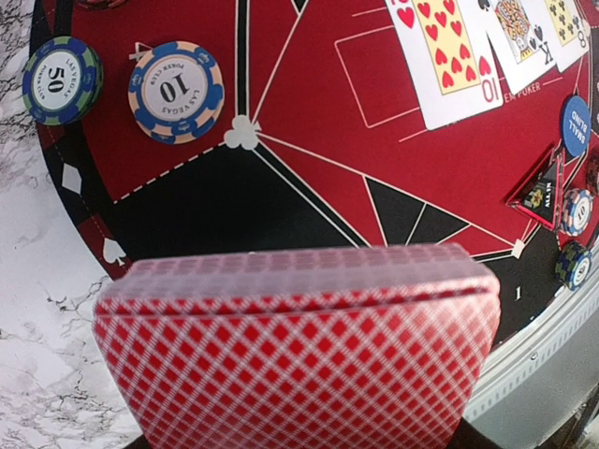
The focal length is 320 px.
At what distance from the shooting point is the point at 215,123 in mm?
133

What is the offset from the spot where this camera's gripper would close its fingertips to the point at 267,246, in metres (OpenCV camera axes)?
(-0.020, -0.045, 0.065)

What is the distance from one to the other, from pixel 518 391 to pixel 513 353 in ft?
0.335

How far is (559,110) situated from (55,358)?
0.397m

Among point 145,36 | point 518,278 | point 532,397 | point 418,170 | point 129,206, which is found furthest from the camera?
point 532,397

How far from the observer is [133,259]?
5.70 inches

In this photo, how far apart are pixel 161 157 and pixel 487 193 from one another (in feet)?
0.613

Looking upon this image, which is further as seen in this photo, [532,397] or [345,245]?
[532,397]

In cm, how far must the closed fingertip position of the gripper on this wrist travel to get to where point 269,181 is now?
9.5

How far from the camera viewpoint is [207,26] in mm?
116

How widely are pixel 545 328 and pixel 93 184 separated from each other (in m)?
0.402

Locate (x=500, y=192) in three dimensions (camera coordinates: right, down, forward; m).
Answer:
(0.128, -0.025, 0.180)

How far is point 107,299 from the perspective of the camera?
39 mm

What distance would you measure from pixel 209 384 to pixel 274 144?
0.118 m

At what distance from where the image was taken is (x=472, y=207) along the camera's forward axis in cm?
17.8

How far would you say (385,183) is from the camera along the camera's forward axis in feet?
0.526

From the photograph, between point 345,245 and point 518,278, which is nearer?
point 345,245

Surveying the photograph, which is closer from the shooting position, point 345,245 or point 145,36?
point 145,36

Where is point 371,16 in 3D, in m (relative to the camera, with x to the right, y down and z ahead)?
(0.032, -0.105, 0.129)

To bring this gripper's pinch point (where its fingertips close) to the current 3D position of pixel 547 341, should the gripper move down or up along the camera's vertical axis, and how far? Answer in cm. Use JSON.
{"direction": "down", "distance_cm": 7.3}

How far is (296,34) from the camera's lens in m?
0.126

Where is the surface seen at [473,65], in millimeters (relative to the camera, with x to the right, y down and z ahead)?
(96, -95, 147)

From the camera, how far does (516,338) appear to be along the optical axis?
0.248 m

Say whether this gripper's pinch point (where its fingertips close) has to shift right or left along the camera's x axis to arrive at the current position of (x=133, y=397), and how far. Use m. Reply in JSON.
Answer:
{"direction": "left", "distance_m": 0.031}

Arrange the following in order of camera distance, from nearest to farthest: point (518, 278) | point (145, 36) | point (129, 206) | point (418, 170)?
point (145, 36), point (129, 206), point (418, 170), point (518, 278)

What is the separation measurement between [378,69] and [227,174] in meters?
0.089

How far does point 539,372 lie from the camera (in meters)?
0.297
